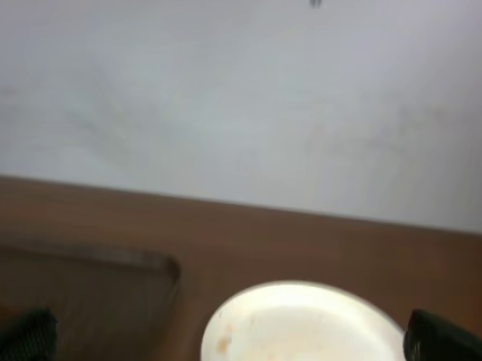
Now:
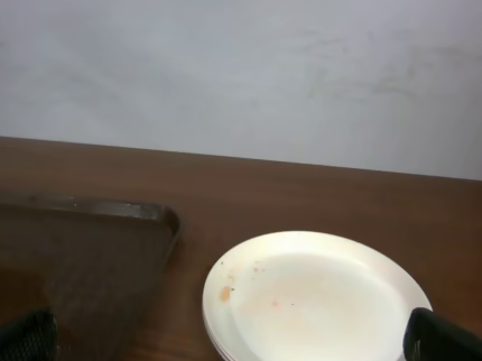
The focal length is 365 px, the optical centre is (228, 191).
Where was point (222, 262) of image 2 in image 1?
[220, 313]
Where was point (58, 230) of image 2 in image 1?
[62, 275]
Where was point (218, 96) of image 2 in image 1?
[219, 146]
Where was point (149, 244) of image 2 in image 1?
[150, 292]
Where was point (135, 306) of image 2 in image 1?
[134, 356]
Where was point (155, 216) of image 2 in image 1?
[156, 264]
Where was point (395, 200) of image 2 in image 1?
[388, 251]
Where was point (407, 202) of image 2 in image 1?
[400, 253]
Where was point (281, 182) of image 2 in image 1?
[279, 230]
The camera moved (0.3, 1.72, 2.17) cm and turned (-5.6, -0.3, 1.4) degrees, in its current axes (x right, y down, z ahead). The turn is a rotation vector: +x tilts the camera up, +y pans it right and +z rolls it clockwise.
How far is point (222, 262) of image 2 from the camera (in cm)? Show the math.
Match in image 1: (220, 313)
Lens distortion: small
Without the rotation = (220, 313) rotated by (5.6, 0.3, -1.4) degrees = (225, 275)
Shift in y = 275 - 262 = 13 px
Pixels from centre = 275 - 191 = 84 px
Depth = (focal length × move down - pixels from centre × move ahead) / shift = (365 × 1.72 - 84 × 2.17) / 13 = (627.8 - 182.28) / 13 = 445.52 / 13 = 34.3 cm
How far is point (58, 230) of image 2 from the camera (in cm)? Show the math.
Match in image 1: (62, 275)
Lens distortion: small
Without the rotation = (62, 275) rotated by (5.6, 0.3, -1.4) degrees = (69, 242)
Shift in y = 242 - 230 = 12 px
Pixels from centre = 242 - 191 = 51 px
Depth = (focal length × move down - pixels from centre × move ahead) / shift = (365 × 1.72 - 51 × 2.17) / 12 = (627.8 - 110.67) / 12 = 517.13 / 12 = 43.1 cm
